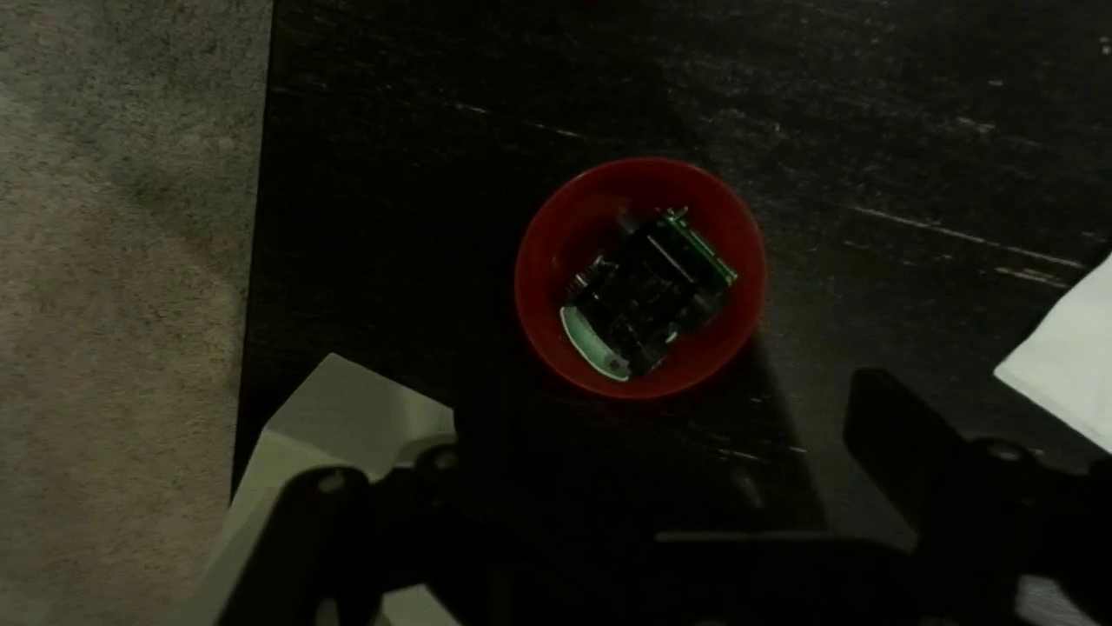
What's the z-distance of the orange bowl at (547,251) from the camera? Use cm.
33.1 cm
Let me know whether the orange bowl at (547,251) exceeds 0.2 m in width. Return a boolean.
False
